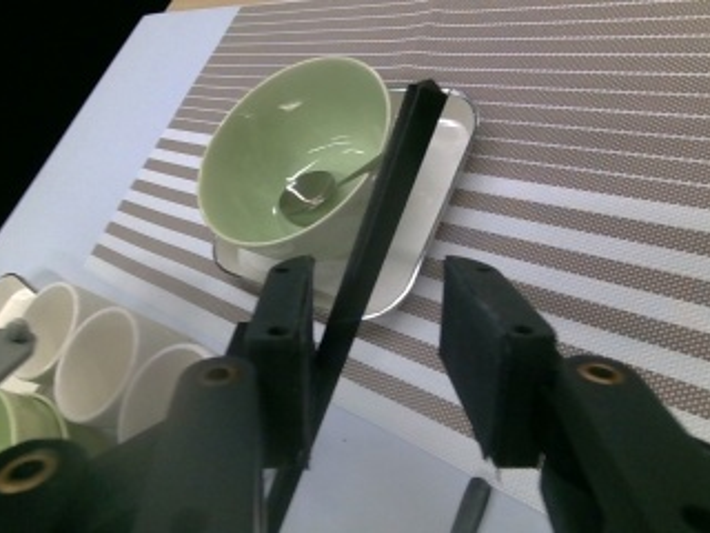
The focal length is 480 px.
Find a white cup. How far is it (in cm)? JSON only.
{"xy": [149, 394], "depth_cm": 24.0}
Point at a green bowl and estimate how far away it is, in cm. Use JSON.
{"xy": [307, 125], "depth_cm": 30.6}
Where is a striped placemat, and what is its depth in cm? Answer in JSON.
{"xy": [629, 205], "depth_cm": 23.1}
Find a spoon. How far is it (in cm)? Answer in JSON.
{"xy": [309, 189], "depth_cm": 30.6}
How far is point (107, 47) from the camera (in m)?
0.730
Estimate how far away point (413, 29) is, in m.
0.350
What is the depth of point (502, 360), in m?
0.076
